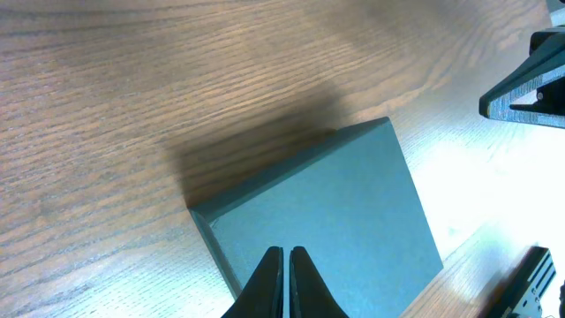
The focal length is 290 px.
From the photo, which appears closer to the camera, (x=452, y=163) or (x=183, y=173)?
(x=183, y=173)

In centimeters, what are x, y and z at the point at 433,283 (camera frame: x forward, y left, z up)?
(42.4, -22.2, -18.6)

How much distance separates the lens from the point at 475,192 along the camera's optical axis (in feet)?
1.596

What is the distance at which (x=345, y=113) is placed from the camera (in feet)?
1.208

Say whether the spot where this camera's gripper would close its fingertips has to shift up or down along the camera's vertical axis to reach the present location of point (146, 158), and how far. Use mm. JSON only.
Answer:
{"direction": "up", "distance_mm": 35}

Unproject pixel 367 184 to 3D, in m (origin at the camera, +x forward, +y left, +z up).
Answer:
(0.268, -0.078, -0.023)

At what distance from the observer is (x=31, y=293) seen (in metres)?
0.218

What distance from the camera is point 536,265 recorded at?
1.743 feet

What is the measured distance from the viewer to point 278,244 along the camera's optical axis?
22.3 centimetres

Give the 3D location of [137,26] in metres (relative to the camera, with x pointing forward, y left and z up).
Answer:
(0.263, 0.137, 0.123)

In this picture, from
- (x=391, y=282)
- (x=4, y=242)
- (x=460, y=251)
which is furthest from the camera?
(x=460, y=251)

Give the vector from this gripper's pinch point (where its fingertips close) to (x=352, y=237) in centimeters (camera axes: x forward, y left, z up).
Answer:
(16.1, -6.2, -3.6)

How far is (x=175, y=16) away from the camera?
280 millimetres

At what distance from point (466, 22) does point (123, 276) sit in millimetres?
634

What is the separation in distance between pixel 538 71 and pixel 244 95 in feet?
0.804

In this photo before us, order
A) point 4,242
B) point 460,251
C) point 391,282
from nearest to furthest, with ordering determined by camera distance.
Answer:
point 4,242
point 391,282
point 460,251

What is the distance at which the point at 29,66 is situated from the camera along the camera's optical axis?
0.226 m

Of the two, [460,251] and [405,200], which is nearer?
[405,200]

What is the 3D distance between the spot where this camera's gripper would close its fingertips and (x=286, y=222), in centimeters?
13.3

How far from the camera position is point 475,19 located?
519 millimetres

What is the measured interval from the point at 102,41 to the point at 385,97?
338mm

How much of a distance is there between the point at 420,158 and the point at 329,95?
0.592 ft

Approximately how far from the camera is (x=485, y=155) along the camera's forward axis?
1.658 feet

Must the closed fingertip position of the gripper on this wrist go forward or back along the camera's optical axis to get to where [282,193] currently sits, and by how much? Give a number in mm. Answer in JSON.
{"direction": "forward", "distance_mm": 132}

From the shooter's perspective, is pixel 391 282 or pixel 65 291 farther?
pixel 391 282

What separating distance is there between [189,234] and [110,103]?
0.137 metres

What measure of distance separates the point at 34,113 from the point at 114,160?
0.067m
